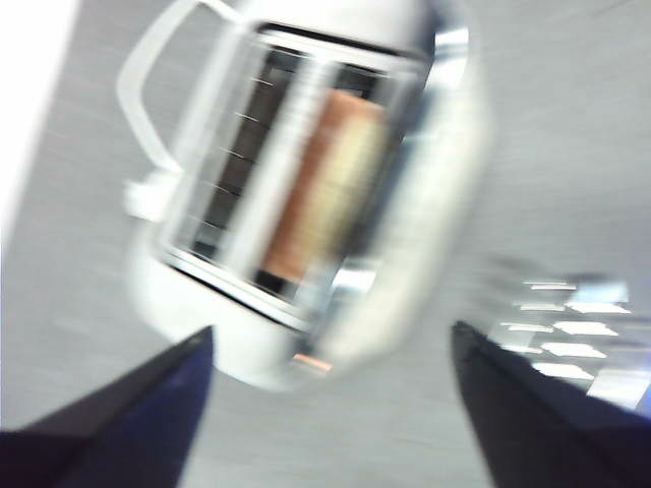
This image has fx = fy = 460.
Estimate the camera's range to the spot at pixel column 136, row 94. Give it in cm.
about 56 cm
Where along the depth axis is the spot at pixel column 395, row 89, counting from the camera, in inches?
about 10 in
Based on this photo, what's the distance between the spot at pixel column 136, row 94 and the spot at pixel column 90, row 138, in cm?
about 9 cm
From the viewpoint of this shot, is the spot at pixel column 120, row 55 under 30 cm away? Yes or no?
no
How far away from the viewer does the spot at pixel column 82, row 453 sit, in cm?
about 7 cm
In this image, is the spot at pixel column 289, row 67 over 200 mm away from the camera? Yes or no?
yes
